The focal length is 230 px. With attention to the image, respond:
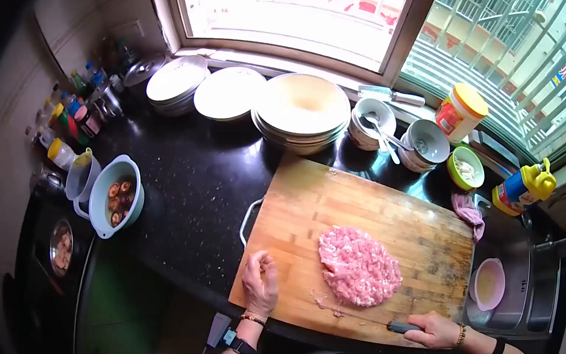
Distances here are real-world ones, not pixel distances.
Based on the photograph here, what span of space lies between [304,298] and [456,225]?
42.5 cm

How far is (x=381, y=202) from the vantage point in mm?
476

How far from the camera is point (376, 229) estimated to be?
45.0 cm

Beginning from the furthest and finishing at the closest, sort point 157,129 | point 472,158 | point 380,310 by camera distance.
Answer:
point 157,129, point 472,158, point 380,310

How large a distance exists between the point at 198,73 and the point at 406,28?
574mm

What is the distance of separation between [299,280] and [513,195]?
0.664 meters

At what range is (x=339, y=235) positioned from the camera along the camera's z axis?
436 millimetres

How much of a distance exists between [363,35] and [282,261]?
86.8 centimetres

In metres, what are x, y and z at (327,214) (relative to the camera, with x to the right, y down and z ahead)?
(0.095, 0.079, 0.470)

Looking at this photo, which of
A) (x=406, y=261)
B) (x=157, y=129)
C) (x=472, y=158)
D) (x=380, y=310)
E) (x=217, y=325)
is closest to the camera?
(x=217, y=325)

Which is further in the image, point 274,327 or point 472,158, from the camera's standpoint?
point 472,158

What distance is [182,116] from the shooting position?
0.673 metres

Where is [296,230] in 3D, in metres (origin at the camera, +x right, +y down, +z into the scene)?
(0.027, 0.110, 0.457)

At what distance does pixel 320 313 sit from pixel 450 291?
32.2 centimetres

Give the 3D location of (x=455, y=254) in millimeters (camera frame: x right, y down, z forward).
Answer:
(422, 181, 409)

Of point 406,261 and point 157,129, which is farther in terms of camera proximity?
point 157,129

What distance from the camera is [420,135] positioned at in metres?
0.466

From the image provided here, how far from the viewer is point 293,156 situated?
529 mm

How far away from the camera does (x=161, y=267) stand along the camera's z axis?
0.450 metres

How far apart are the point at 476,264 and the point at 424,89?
2.174 ft

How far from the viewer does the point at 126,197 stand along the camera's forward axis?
485 millimetres

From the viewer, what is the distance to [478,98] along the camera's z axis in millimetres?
380

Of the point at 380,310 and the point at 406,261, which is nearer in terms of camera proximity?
the point at 380,310
